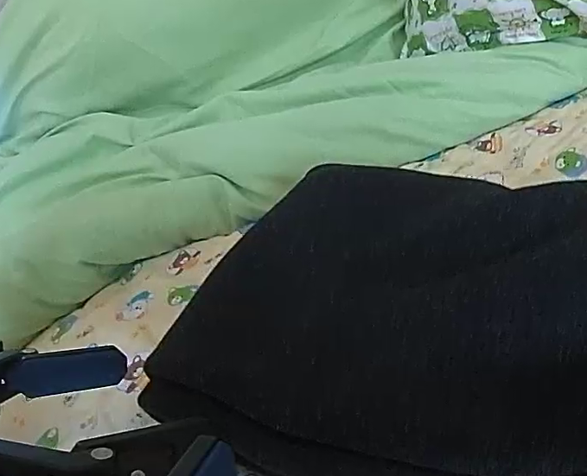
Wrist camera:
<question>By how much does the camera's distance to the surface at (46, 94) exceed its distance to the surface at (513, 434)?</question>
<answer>It's 420 mm farther away.</answer>
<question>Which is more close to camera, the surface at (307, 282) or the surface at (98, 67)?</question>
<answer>Looks like the surface at (307, 282).</answer>
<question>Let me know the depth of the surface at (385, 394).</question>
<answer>I'd estimate 159 mm.</answer>
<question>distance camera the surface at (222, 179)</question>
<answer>Estimated at 415 mm.</answer>
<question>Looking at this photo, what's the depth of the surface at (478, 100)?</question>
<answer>Its depth is about 390 mm.</answer>
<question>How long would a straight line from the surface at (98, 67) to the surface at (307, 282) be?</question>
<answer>Around 445 mm, point to point.</answer>
